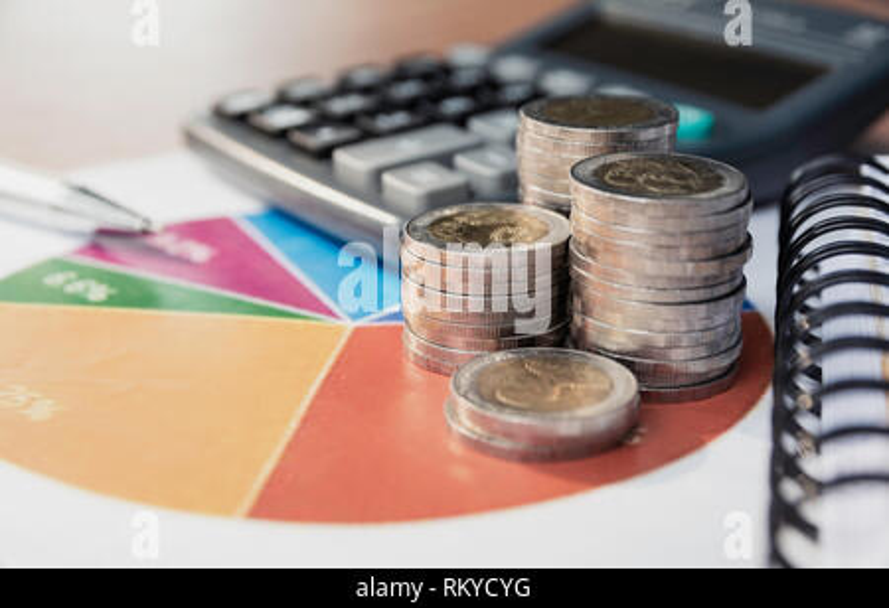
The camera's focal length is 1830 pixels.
The calculator display screen seen at 688,62 and the coin stack on chart seen at 660,269 differ in depth, and the closer of them is the coin stack on chart.
A gripper closing on the coin stack on chart seen at 660,269 needs an opening of about 2.6 centimetres.
The 3D distance between the calculator display screen seen at 688,62 and the calculator keypad seen at 413,121 comes to 6.3 centimetres.
